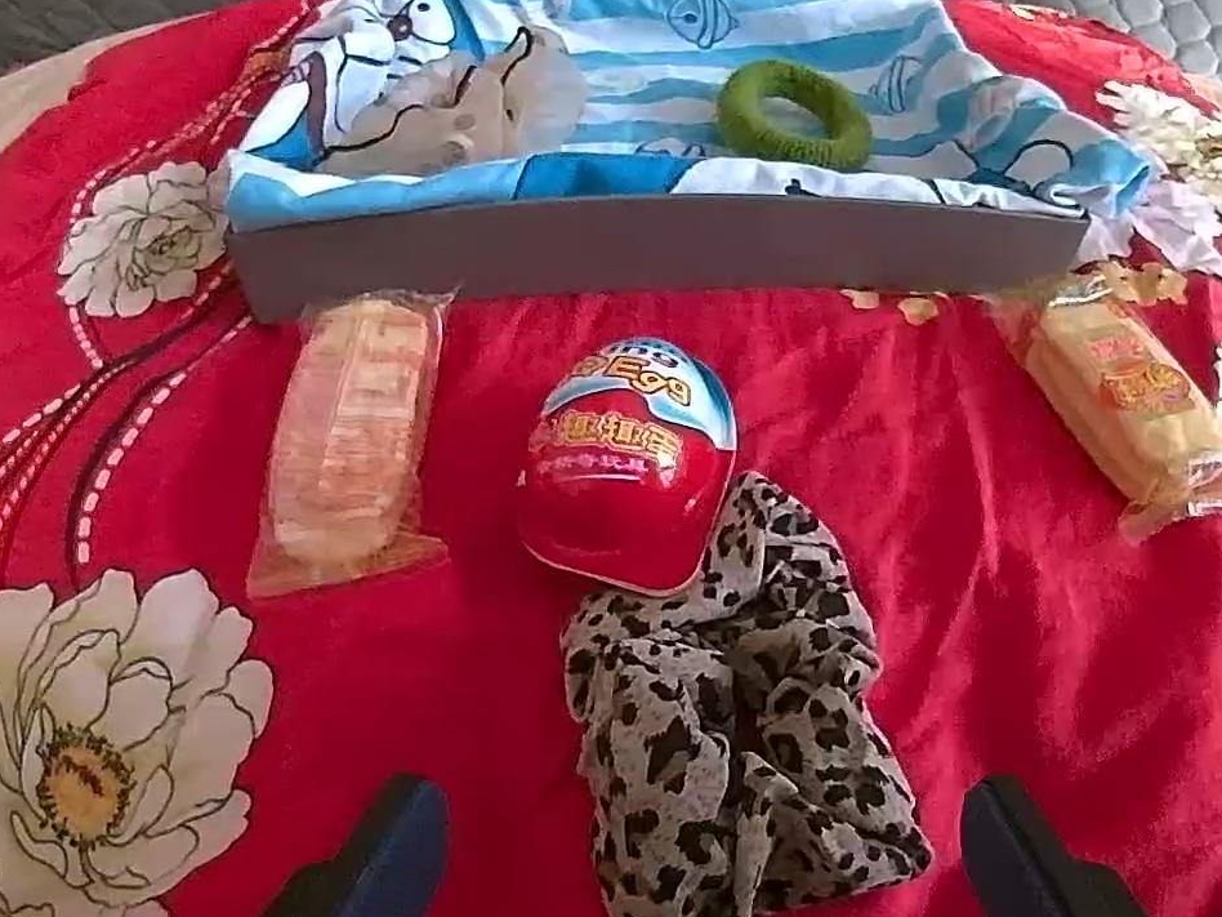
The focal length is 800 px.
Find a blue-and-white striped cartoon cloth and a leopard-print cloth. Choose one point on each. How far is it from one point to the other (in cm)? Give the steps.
Blue-and-white striped cartoon cloth: at (964, 132), depth: about 28.9 cm
Leopard-print cloth: at (741, 778), depth: about 13.3 cm
Gap across the image: about 24.3 cm
Depth gap = 28.9 - 13.3 = 15.6 cm
Straight-line distance = sqrt(gap across the image^2 + depth gap^2) = sqrt(24.3^2 + 15.6^2) = 28.9 cm
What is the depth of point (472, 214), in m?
0.215
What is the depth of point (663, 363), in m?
0.184
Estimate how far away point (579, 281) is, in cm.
24.4
